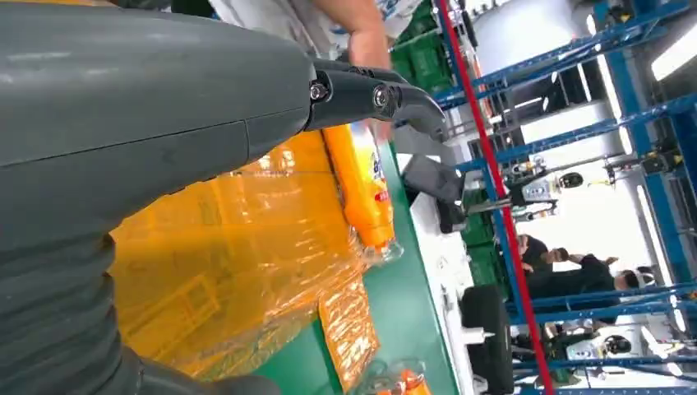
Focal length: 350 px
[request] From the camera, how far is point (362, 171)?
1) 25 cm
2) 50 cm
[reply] 2
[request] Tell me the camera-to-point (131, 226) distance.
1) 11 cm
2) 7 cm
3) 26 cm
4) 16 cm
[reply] 3
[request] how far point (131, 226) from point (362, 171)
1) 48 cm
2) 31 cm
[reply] 2
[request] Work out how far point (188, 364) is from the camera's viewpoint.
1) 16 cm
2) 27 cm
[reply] 2
